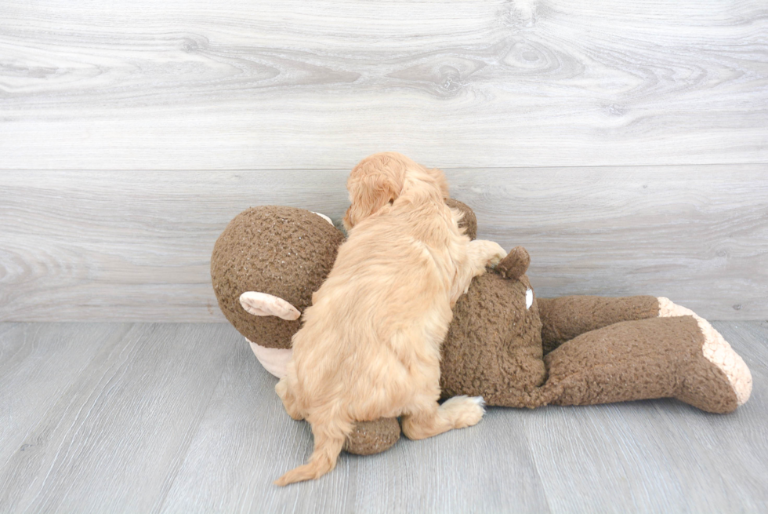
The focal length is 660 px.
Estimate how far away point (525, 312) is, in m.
0.67
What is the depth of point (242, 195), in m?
0.78
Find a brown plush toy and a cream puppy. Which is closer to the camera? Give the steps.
Brown plush toy: at (485, 329), depth ≈ 64.0 cm
Cream puppy: at (383, 313), depth ≈ 57.0 cm
Comparison: 57.0 < 64.0
Closer: cream puppy
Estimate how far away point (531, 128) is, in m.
0.74
